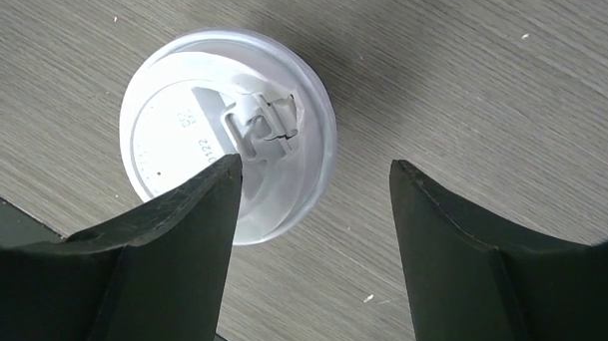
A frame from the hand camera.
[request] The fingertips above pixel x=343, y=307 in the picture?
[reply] Yes.
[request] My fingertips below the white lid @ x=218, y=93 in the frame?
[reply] Yes.
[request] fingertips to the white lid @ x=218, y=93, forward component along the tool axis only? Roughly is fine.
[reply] Something like 2 centimetres.
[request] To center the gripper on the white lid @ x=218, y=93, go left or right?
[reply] left
